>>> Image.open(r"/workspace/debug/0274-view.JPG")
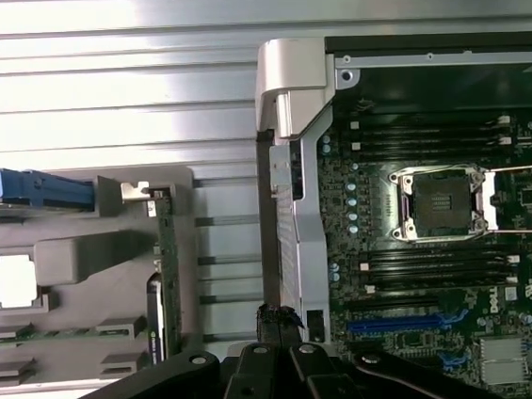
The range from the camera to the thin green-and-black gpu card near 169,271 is 12.3 inches.
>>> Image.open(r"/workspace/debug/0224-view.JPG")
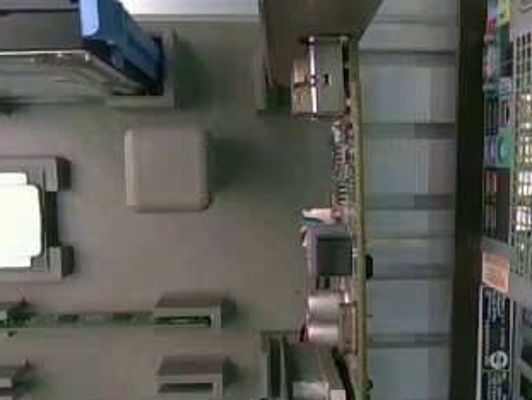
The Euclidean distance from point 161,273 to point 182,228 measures 1.1 inches.
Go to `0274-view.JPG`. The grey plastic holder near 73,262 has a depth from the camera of 9.0 inches.
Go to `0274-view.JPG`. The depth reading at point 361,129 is 14.2 inches.
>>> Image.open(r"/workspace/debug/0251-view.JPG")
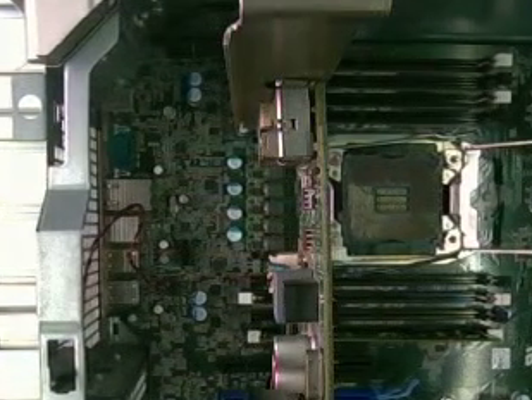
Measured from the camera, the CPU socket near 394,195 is 15.6 inches away.
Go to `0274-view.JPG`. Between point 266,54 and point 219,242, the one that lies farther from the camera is point 219,242.
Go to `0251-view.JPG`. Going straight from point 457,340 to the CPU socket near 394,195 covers 3.6 inches.
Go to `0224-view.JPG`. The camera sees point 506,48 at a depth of 12.7 inches.
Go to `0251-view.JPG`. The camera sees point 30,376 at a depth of 15.8 inches.
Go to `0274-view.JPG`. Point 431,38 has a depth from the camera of 8.7 inches.
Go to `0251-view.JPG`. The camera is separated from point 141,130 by 15.5 inches.
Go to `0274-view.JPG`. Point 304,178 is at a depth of 9.0 inches.
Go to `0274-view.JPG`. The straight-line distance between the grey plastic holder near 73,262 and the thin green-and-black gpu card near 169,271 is 3.7 inches.
